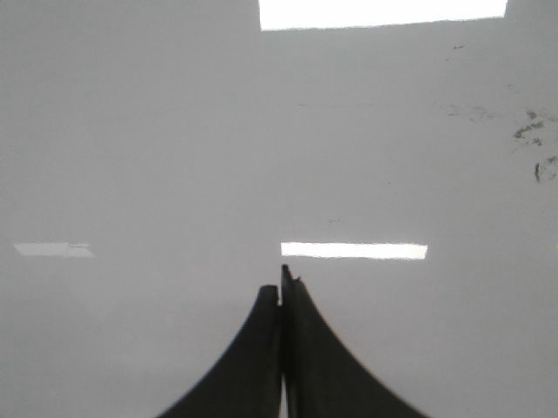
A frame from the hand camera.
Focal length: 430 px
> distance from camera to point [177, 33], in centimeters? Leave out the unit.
37.8
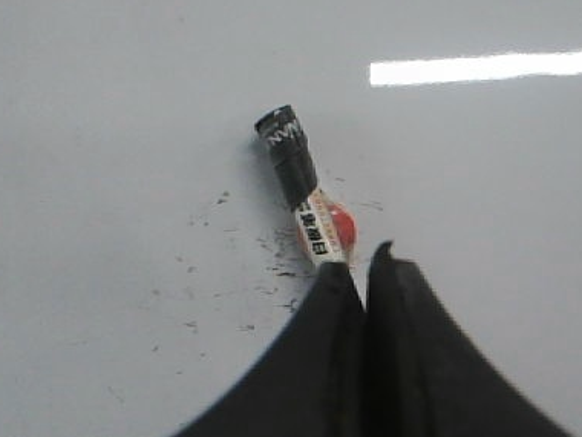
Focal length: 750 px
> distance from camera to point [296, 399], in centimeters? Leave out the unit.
8.1
